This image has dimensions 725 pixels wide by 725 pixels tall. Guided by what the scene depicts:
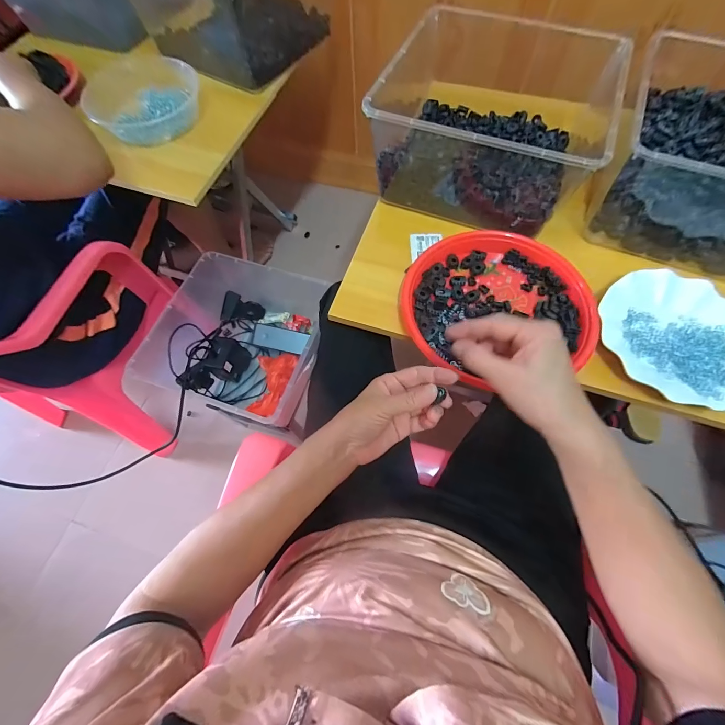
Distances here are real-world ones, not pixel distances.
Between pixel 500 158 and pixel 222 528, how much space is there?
2.173ft

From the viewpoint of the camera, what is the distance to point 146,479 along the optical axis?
4.231ft

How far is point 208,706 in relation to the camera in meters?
0.191

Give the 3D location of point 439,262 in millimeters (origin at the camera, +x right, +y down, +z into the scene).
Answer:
(109, -142, 481)

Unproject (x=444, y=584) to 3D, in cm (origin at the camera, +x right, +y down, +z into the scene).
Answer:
(6.9, 18.6, 28.4)

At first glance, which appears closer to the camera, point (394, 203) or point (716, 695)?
point (716, 695)

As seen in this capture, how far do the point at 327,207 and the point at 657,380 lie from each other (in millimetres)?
1092

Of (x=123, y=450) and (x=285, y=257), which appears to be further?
(x=285, y=257)

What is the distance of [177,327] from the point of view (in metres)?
0.680

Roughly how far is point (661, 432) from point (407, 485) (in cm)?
75.5

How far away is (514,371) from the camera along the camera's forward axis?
0.281m

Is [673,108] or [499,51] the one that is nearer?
[673,108]

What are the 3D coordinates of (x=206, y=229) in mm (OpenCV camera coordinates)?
(-408, -348, 880)

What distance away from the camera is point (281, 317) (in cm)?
79.0

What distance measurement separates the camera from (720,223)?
18.60 inches

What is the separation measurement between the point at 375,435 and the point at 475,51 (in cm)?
99.0

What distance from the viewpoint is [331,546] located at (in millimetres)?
345

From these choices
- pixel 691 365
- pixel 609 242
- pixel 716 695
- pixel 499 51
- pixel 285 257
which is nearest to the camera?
pixel 716 695

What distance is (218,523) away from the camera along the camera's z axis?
315 millimetres

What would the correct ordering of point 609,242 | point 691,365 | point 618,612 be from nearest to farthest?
1. point 618,612
2. point 691,365
3. point 609,242

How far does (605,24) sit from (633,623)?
1.076 m

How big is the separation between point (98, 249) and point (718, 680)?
850 millimetres

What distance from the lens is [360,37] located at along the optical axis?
884 millimetres
